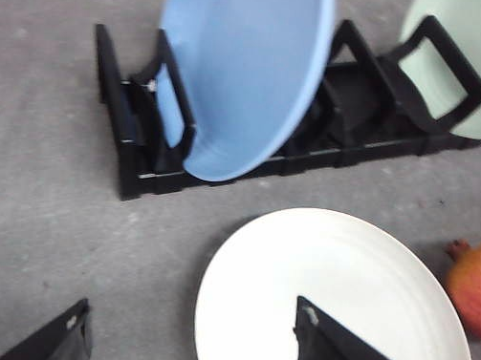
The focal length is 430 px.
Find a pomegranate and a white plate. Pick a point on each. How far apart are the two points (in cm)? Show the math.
Pomegranate: at (470, 285), depth ≈ 32.8 cm
White plate: at (334, 304), depth ≈ 34.9 cm
Gap across the image ≈ 9.7 cm
Depth gap = 34.9 - 32.8 = 2.1 cm
Distance = √(gap across the image² + depth gap²) = √(9.7² + 2.1²) = 9.9 cm
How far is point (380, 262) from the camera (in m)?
0.361
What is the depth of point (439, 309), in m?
0.340
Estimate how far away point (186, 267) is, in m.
0.349
